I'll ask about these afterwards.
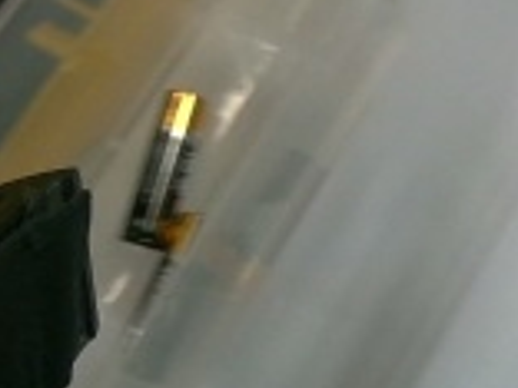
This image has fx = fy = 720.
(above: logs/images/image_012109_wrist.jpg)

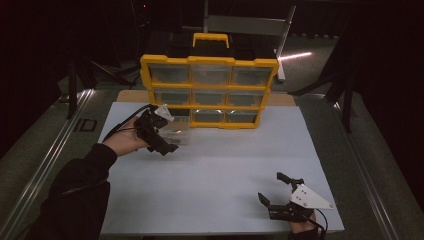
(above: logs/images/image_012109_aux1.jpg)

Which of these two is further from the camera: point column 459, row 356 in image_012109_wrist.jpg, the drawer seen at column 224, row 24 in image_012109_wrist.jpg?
drawer seen at column 224, row 24 in image_012109_wrist.jpg
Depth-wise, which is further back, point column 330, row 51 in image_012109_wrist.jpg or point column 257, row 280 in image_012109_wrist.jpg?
point column 257, row 280 in image_012109_wrist.jpg
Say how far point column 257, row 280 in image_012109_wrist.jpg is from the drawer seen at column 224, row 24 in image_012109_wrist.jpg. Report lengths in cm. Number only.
9.5
